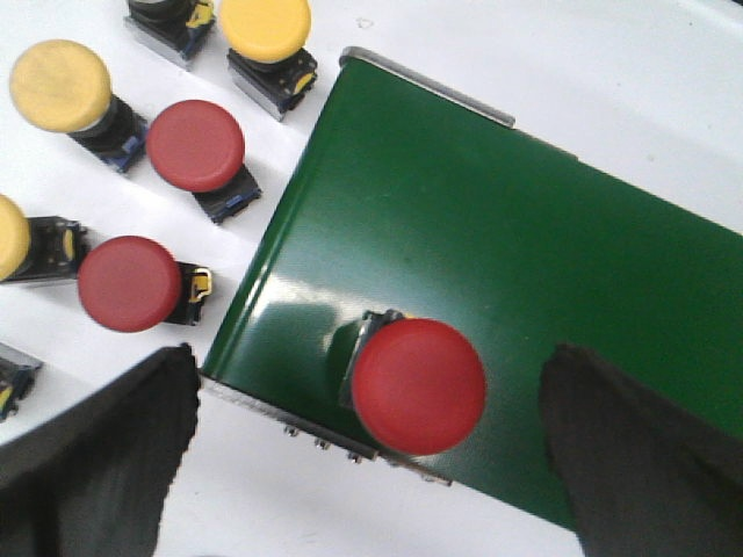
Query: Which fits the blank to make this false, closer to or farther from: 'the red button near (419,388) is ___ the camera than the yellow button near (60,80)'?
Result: farther from
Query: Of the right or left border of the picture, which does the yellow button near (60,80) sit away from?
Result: right
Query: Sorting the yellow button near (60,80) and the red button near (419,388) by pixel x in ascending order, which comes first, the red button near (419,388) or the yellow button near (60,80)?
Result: the yellow button
